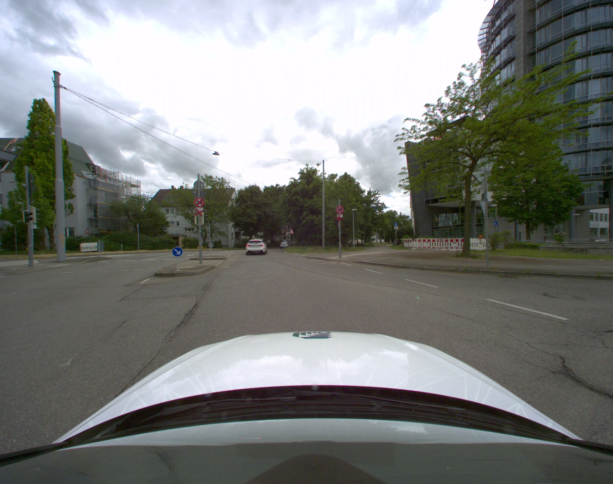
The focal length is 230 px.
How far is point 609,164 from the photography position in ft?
110

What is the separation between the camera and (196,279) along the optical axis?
30.0 feet

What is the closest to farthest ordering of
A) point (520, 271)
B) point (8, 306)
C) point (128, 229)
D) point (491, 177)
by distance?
point (8, 306) < point (520, 271) < point (491, 177) < point (128, 229)

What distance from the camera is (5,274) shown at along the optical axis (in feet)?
34.9

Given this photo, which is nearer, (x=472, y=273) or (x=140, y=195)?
(x=472, y=273)

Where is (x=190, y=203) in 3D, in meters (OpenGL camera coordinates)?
(-24.08, 7.93, -49.01)

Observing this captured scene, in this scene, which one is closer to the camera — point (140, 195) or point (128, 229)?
point (140, 195)

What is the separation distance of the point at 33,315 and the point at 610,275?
1692cm

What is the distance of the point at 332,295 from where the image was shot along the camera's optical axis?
604 cm

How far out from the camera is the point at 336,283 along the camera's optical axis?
7532 mm

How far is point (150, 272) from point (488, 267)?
15.4m

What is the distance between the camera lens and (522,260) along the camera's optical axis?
467 inches

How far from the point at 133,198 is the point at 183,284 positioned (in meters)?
33.5

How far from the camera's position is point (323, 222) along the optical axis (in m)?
26.6

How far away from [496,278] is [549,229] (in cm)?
4850

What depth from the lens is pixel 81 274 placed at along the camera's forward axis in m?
10.6

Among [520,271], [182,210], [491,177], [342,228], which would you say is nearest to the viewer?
[520,271]

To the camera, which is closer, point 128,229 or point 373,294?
point 373,294

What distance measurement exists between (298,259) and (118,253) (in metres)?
21.3

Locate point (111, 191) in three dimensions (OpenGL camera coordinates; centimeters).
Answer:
(-2881, 736, -3496)

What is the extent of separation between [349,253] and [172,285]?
46.9ft

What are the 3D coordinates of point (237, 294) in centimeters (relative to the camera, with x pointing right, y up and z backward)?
(-188, -142, -644)

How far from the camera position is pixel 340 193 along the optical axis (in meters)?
25.7
